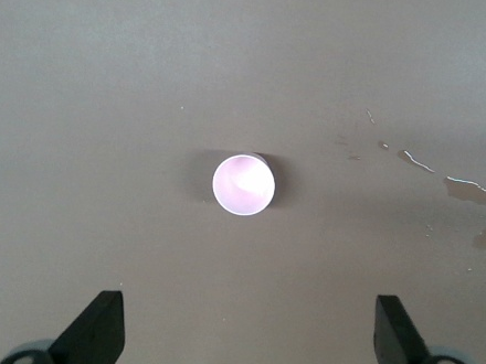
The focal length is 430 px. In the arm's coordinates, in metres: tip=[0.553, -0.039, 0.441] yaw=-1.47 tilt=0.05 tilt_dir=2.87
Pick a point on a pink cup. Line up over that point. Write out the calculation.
Pink cup: at (243, 184)
Going straight down, the gripper lands at: (276, 157)
Error right in the picture: about -0.046 m
Error up in the picture: about -0.035 m
Picture right, in the arm's axes = (cos(yaw), sin(yaw)) = (cos(-1.47), sin(-1.47)) = (0.101, -0.995)
Picture up, in the arm's axes = (-sin(yaw), cos(yaw)) = (0.995, 0.101)
Move = error right * picture right + error up * picture up = -0.046 * (0.101, -0.995) + (-0.035) * (0.995, 0.101) = (-0.039, 0.042) m
New position = tip + move = (0.553, -0.039) + (-0.039, 0.042) = (0.514, 0.003) m
Length of the move = sqrt((-0.039)^2 + 0.042^2) = 0.057 m
Already lined up (within 0.02 m)? 0.057 >= 0.02, so no
